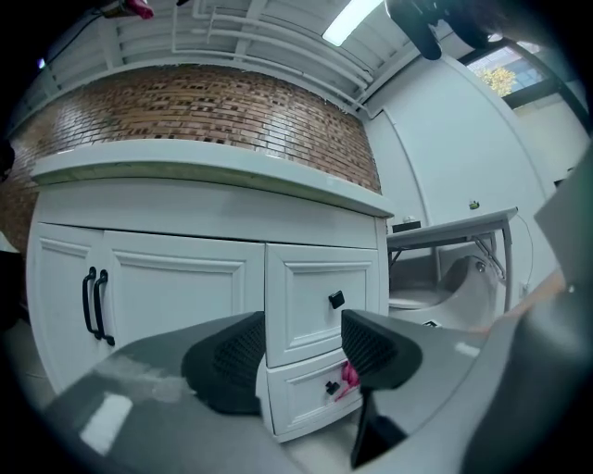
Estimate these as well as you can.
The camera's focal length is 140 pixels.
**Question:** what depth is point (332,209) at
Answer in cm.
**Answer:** 30.1 cm from the camera.

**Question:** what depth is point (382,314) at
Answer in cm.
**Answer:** 32.4 cm from the camera.

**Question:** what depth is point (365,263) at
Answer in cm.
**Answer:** 31.5 cm from the camera.

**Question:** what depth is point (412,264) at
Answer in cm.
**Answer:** 90.9 cm from the camera.

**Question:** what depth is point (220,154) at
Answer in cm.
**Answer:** 17.8 cm from the camera.

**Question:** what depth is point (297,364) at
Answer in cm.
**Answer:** 20.9 cm from the camera.

